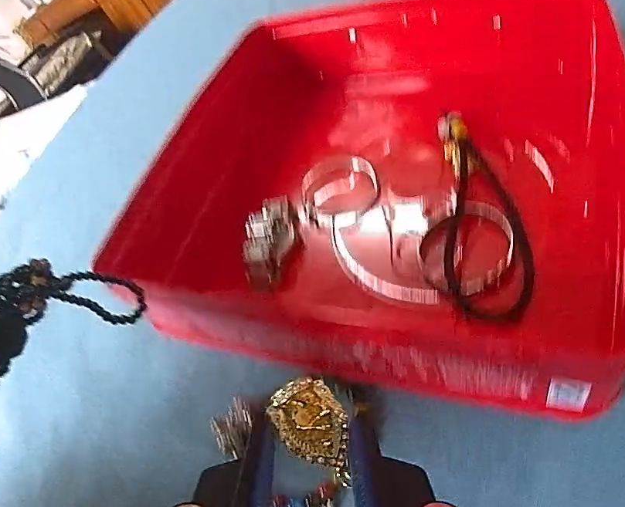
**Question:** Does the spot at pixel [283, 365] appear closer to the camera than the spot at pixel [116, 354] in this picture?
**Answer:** yes

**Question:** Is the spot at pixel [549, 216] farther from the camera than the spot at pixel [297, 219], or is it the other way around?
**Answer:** the spot at pixel [297, 219]

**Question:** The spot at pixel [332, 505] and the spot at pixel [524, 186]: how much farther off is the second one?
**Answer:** 57 mm

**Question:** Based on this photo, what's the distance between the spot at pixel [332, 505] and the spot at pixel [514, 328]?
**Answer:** 107 mm

